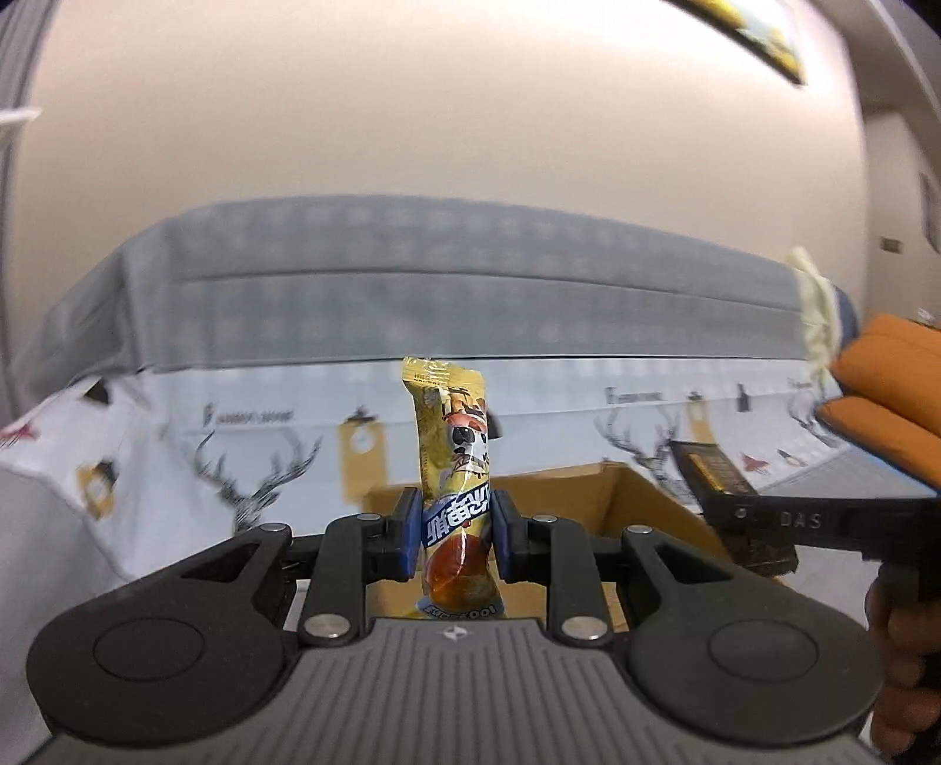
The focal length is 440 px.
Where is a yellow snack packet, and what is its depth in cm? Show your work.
Position in the image: (454, 465)
Endpoints: (421, 489), (489, 484)
Size in pixels = sqrt((489 - 421)**2 + (489 - 484)**2) = 68 px
Physical size ~ 2.3 cm
Depth = focal length * physical size / size in pixels = 440 * 2.3 / 68 = 14.9 cm
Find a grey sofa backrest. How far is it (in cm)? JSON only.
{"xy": [447, 283], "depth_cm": 63.4}
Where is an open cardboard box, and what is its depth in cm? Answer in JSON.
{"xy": [630, 501], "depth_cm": 44.7}
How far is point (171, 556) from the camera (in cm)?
39.4
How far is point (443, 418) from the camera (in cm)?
15.3
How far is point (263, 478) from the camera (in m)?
0.512
